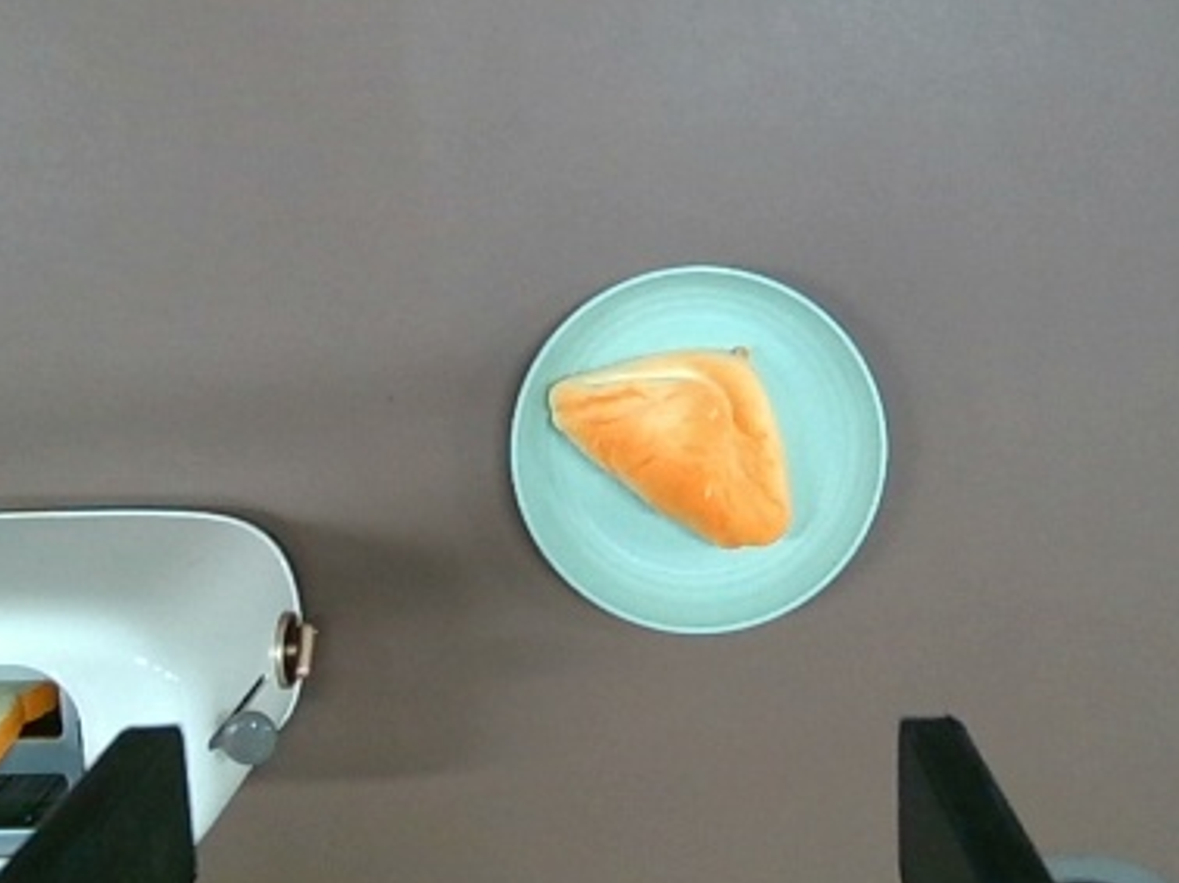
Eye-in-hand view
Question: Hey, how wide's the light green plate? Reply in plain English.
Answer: For the light green plate, the width is 7.8 inches.

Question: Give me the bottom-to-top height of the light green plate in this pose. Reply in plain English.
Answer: As it sits, the light green plate is 0.7 inches tall.

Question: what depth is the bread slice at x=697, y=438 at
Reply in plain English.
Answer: Looking through the camera, the bread slice at x=697, y=438 is about 24.3 inches away.

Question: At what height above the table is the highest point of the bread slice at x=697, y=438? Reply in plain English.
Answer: The top of the bread slice at x=697, y=438 is 1.8 inches above the table.

